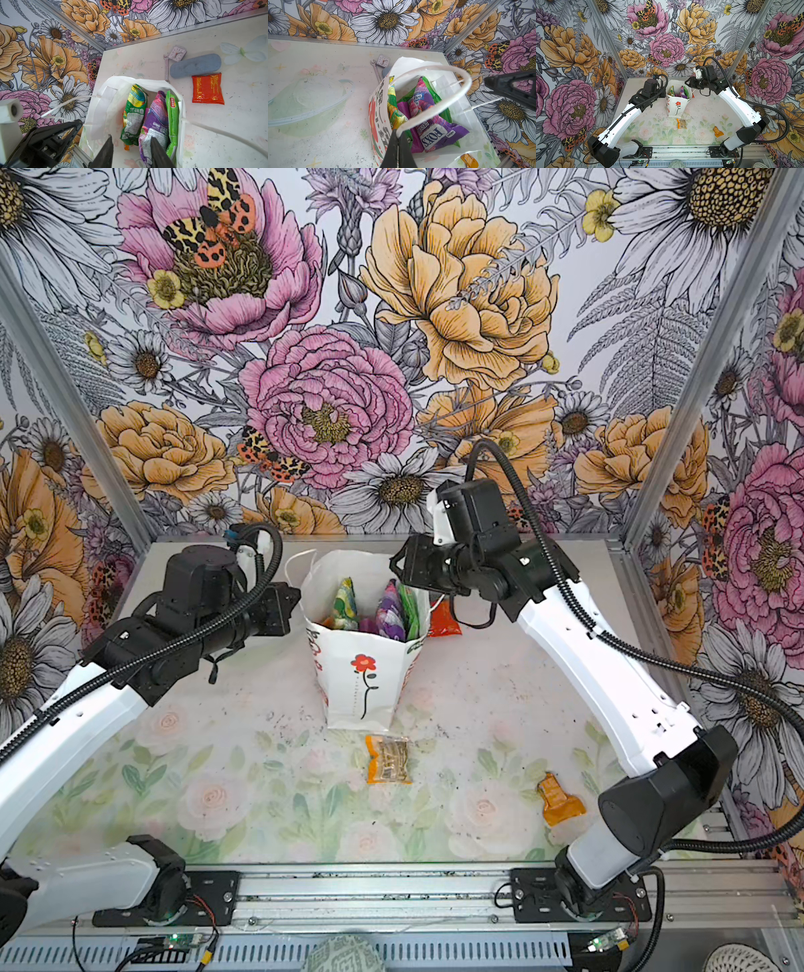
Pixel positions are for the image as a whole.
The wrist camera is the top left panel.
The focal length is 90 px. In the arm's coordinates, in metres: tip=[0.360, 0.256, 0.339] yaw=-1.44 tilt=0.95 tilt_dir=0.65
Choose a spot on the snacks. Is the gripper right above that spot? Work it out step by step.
Snacks: pixel (155, 116)
Spot straight below the gripper: (163, 132)
Error right in the image ~ -0.012 m
Error up in the image ~ 0.029 m
Image right, in the arm's axes = (cos(yaw), sin(yaw)) = (cos(-1.44), sin(-1.44)) = (0.130, -0.991)
Image up, in the arm's axes = (-sin(yaw), cos(yaw)) = (0.991, 0.130)
Move = error right * image right + error up * image up = -0.012 * (0.130, -0.991) + 0.029 * (0.991, 0.130) = (0.027, 0.016) m
Goal = tip + move = (0.360, 0.256) + (0.027, 0.016) = (0.387, 0.272) m
Distance to move = sqrt(0.027**2 + 0.016**2) = 0.031 m
Lined up (within 0.02 m)? 0.031 >= 0.02, so no
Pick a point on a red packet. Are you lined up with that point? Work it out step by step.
Red packet: pixel (207, 88)
Spot straight below the gripper: (163, 132)
Error right in the image ~ 0.104 m
Error up in the image ~ 0.118 m
Image right, in the arm's axes = (cos(yaw), sin(yaw)) = (cos(-1.44), sin(-1.44)) = (0.130, -0.991)
Image up, in the arm's axes = (-sin(yaw), cos(yaw)) = (0.991, 0.130)
Move = error right * image right + error up * image up = 0.104 * (0.130, -0.991) + 0.118 * (0.991, 0.130) = (0.130, -0.088) m
Goal = tip + move = (0.360, 0.256) + (0.130, -0.088) = (0.490, 0.168) m
Distance to move = sqrt(0.130**2 + (-0.088)**2) = 0.157 m
Lined up (within 0.02 m)? 0.157 >= 0.02, so no
